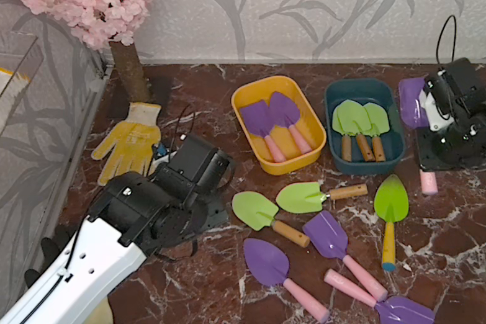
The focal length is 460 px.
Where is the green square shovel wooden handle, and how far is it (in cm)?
(341, 121), 109.5 cm
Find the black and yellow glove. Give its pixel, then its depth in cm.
(100, 320), 81.2 cm
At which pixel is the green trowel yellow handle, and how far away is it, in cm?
(391, 200), 96.8 cm
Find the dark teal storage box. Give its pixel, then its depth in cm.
(365, 92), 115.6 cm
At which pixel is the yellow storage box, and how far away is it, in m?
(277, 125), 1.092 m
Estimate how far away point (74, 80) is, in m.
1.154
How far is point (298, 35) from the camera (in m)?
1.216
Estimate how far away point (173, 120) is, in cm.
112.3
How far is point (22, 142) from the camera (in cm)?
95.2
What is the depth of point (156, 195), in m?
0.489
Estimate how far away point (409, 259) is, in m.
0.897
